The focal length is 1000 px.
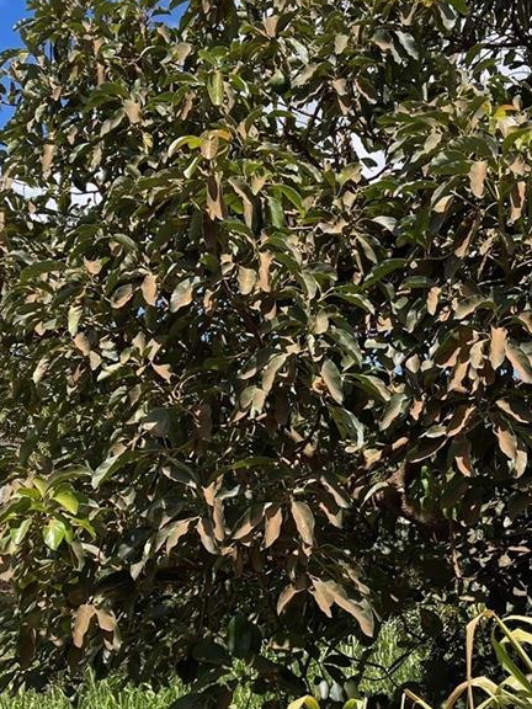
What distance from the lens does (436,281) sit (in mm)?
2681

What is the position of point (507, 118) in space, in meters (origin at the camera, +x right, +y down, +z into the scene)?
(0.67, -0.65, 2.76)

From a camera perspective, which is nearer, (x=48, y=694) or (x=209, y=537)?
(x=209, y=537)

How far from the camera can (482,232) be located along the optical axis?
8.59 feet

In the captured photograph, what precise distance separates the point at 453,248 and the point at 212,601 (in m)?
1.26

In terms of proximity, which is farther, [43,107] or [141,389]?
[43,107]

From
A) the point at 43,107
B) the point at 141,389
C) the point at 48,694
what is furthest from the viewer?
the point at 48,694

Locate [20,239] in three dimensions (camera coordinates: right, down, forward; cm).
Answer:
(-95, -45, 396)

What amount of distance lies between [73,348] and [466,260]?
3.87 feet

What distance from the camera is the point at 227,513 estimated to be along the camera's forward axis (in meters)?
2.78

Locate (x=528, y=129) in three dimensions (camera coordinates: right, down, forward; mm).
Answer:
(690, -588, 2603)

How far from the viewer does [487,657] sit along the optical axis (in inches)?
128

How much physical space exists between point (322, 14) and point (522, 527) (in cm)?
191

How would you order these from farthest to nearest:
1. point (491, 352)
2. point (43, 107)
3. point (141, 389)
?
point (43, 107) → point (141, 389) → point (491, 352)

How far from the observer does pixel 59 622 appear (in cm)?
286

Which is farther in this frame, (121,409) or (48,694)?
(48,694)

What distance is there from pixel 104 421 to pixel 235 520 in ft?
2.69

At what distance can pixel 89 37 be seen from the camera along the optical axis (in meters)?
3.78

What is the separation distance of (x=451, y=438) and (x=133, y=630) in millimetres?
1190

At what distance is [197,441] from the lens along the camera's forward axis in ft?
9.20

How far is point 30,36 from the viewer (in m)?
3.93

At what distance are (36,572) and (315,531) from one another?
32.1 inches

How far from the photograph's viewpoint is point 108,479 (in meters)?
3.01
